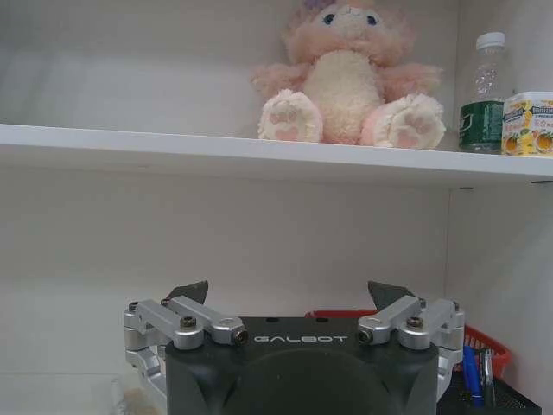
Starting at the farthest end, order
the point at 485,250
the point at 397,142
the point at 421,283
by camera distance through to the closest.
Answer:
the point at 421,283, the point at 485,250, the point at 397,142

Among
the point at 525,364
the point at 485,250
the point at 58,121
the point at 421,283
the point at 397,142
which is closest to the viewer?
the point at 397,142

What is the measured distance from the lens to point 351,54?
442 millimetres

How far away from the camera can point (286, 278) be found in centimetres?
55.6

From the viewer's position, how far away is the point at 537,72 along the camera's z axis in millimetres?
408

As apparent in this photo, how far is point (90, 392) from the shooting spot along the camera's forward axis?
1.584 ft

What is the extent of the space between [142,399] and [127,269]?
191 mm

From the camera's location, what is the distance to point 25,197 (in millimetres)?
524

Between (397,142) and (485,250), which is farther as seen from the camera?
(485,250)

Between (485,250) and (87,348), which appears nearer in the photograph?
(485,250)

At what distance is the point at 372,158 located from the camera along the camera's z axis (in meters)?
0.323

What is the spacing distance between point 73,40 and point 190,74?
0.189m

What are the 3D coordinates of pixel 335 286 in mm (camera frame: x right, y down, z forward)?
(105, 128, 562)

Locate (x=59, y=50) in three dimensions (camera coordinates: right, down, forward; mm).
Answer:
(-334, -249, 525)

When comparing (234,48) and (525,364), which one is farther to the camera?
(234,48)

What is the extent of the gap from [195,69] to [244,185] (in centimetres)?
20.1

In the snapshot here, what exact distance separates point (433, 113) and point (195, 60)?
37.6cm

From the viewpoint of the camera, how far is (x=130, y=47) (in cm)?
53.2

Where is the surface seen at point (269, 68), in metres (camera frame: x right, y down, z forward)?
(-0.005, -0.189, 0.453)

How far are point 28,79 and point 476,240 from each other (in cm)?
73.0

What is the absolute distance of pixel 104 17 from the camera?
528mm

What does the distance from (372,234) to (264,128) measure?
298 millimetres

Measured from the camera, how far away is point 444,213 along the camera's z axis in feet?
1.889
